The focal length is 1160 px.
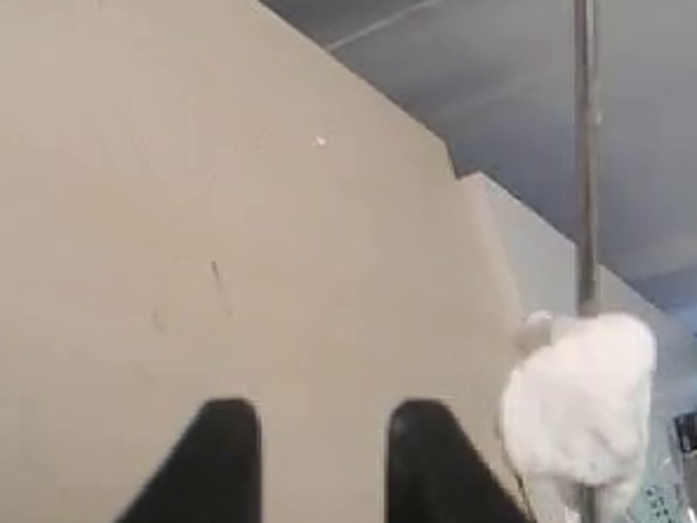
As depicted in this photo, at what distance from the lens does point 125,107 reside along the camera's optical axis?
17.73 inches

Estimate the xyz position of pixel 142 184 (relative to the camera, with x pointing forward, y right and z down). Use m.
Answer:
(0.439, -0.079, -0.029)

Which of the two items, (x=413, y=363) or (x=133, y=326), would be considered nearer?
(x=133, y=326)

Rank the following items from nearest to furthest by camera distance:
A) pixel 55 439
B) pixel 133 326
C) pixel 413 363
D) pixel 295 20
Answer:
pixel 55 439 → pixel 133 326 → pixel 413 363 → pixel 295 20

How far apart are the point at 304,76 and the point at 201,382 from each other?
29.7cm

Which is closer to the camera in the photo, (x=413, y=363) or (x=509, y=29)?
(x=413, y=363)

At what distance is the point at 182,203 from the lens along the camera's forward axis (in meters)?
0.465

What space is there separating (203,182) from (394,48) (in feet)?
1.572

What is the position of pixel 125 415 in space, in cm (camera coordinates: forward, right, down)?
(37.4, -7.1, 4.9)

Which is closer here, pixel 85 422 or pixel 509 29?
pixel 85 422

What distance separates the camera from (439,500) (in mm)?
96

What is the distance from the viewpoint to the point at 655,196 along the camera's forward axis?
4.691ft

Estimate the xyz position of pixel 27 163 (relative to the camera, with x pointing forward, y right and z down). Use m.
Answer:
(0.373, -0.105, -0.032)

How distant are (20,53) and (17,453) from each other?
147 mm

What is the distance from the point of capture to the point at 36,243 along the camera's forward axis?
363 millimetres

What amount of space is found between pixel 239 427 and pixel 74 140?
0.315 meters

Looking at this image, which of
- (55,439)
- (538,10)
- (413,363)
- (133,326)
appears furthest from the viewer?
(538,10)

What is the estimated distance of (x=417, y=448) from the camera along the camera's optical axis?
10.5cm

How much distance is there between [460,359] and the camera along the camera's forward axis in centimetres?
74.6

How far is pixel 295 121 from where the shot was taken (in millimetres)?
629

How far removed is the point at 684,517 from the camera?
3.049 ft

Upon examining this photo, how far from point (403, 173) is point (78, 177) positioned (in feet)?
1.387

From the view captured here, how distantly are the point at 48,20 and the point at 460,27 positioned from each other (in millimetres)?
560
